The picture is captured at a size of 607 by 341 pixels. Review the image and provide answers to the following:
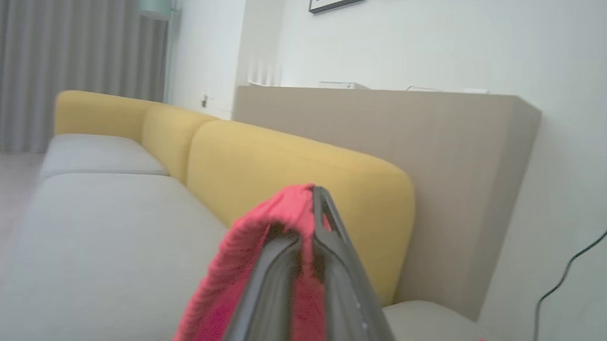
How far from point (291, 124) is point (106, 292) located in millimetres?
982

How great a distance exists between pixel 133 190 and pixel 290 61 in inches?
47.52

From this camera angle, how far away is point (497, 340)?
1.889 feet

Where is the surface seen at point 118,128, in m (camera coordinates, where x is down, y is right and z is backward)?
(-0.351, -1.538, -2.360)

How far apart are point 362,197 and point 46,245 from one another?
0.75m

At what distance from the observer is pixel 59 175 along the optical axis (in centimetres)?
116.6

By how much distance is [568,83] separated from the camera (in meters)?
0.77

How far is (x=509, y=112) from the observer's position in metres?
0.66

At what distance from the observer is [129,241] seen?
2.359ft

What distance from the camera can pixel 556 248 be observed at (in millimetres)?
772

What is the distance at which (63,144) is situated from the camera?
175.6cm

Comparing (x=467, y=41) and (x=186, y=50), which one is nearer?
(x=467, y=41)

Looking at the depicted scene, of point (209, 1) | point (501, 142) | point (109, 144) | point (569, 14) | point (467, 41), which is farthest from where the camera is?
point (209, 1)

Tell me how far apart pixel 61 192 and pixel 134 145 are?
122.4 centimetres

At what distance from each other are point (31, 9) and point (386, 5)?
3175 millimetres

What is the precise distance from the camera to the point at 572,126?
2.485ft

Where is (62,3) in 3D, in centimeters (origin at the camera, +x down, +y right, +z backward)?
(-158.9, -228.4, -260.3)

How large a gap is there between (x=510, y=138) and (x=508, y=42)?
0.42 m

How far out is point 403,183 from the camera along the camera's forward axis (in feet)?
2.45

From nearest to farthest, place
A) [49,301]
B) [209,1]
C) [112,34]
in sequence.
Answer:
1. [49,301]
2. [209,1]
3. [112,34]

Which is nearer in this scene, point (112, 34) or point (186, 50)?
point (186, 50)

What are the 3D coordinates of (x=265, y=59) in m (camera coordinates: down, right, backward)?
(-0.724, -0.248, -1.875)

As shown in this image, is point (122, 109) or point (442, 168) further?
point (122, 109)
